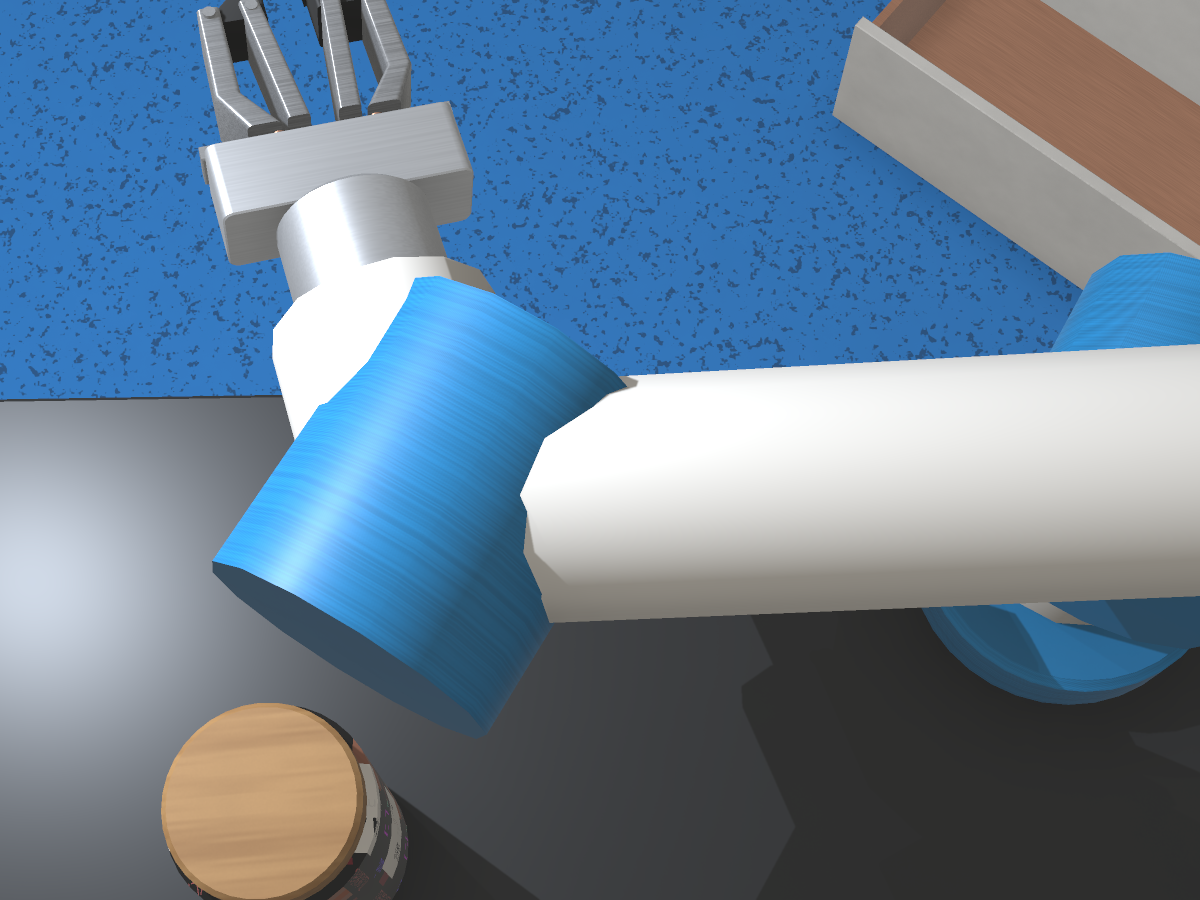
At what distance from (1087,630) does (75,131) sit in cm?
125.9

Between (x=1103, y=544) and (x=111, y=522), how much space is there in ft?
1.51

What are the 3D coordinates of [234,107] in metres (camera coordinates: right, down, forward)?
(-0.125, -0.117, 0.609)

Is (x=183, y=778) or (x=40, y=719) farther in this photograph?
(x=40, y=719)

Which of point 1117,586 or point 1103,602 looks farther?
point 1103,602

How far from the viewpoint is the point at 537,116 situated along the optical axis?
5.642 feet

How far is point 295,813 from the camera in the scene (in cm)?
61.0

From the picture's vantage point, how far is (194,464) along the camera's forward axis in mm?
801

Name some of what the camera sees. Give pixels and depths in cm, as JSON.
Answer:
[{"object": "jar", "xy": [281, 811], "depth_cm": 61.0}]

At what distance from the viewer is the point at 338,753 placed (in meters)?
0.62

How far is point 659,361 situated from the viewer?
163.5 centimetres

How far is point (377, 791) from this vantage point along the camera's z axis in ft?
2.09

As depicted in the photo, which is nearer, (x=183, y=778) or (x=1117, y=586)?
(x=1117, y=586)

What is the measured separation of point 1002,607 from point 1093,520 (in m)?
0.25

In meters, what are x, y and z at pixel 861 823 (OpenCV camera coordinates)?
(0.110, 0.157, 0.750)

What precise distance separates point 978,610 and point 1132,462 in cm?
25.4

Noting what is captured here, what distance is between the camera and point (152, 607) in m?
0.78

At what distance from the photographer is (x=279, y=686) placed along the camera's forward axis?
76.7 centimetres
